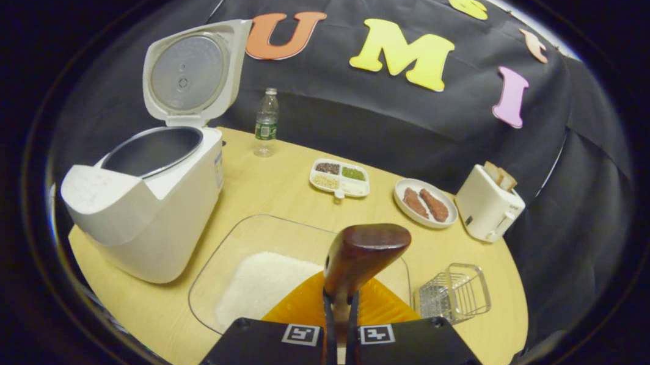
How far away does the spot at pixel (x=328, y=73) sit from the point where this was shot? 24.6 in.
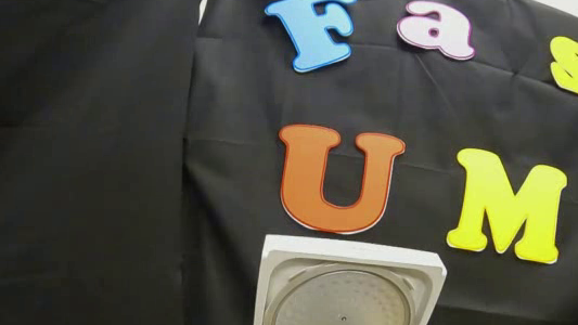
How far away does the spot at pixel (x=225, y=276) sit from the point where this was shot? 36.2 in.
